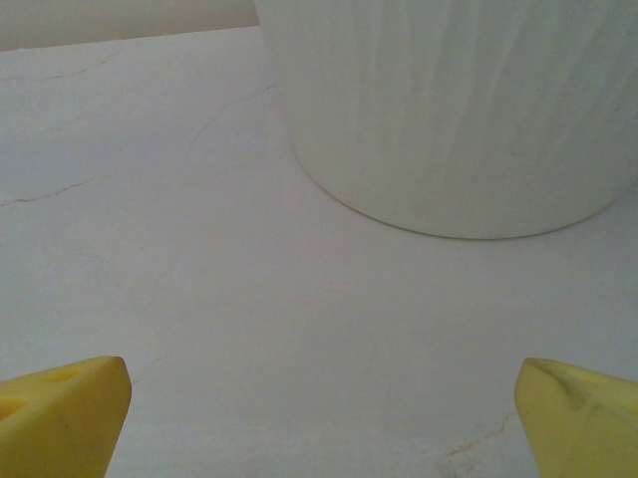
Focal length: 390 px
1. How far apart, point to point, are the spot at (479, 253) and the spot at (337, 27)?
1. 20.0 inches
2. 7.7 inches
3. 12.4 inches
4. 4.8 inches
4. 4.8 inches
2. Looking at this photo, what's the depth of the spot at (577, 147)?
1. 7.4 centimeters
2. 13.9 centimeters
2. 13.9 centimeters
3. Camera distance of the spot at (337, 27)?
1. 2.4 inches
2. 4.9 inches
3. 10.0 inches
2. 4.9 inches
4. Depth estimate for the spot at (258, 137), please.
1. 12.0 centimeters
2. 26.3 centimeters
2. 26.3 centimeters
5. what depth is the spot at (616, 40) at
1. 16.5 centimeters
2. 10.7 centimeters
2. 10.7 centimeters
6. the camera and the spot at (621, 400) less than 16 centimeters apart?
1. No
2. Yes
2. Yes
